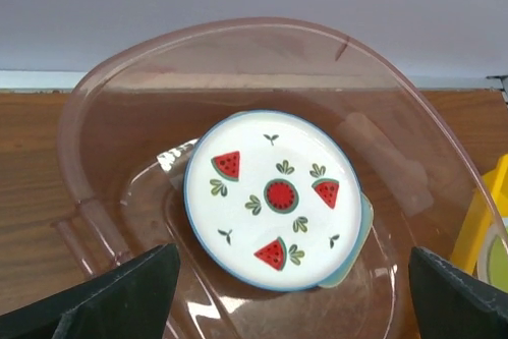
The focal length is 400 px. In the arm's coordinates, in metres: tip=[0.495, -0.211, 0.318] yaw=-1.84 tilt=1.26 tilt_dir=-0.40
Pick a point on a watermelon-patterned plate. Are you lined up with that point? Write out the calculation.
Watermelon-patterned plate: at (279, 210)
Spot straight below the gripper: (190, 319)
Error right in the image ≈ 0.078 m
Error up in the image ≈ 0.115 m
Image right, in the arm's axes = (cos(yaw), sin(yaw)) = (cos(-1.84), sin(-1.84)) = (-0.266, -0.964)
Image up, in the arm's axes = (-sin(yaw), cos(yaw)) = (0.964, -0.266)
Move = error right · image right + error up · image up = 0.078 · (-0.266, -0.964) + 0.115 · (0.964, -0.266) = (0.090, -0.106) m
New position = tip + move = (0.495, -0.211) + (0.090, -0.106) = (0.585, -0.317) m
Length of the move = √(0.090² + (-0.106)²) = 0.139 m
Lined up (within 0.02 m)? 0.139 ≥ 0.02, so no
